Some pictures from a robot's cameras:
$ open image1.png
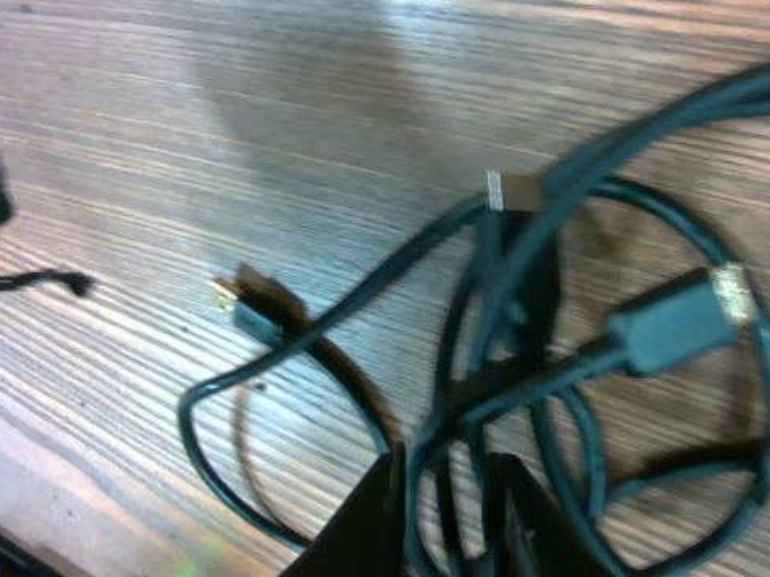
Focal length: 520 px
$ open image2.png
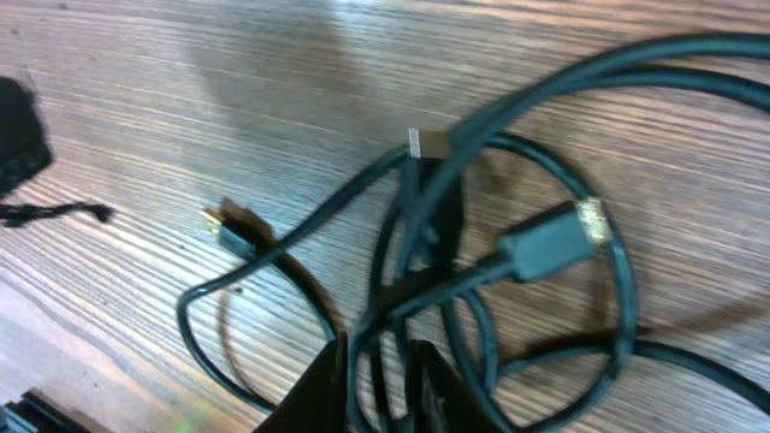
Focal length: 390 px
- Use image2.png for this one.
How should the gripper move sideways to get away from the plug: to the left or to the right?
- Left.
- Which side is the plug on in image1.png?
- Right.
